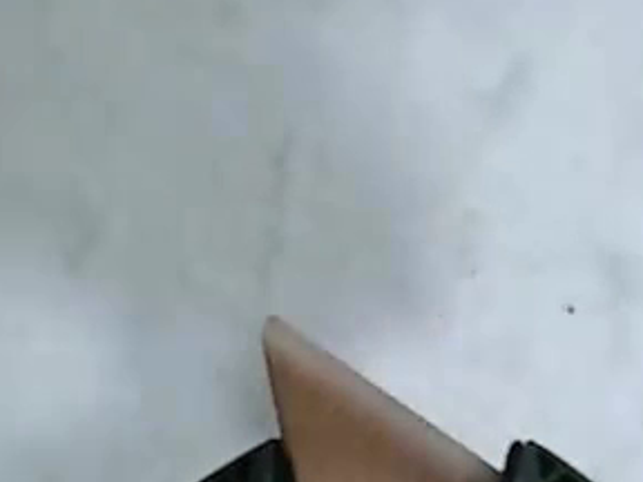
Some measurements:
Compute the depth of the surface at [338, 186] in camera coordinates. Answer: 0.136 m.
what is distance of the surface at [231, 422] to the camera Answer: 0.144 m.
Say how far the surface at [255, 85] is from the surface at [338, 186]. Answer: 0.017 m.
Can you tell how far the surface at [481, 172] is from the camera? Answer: 0.134 m.
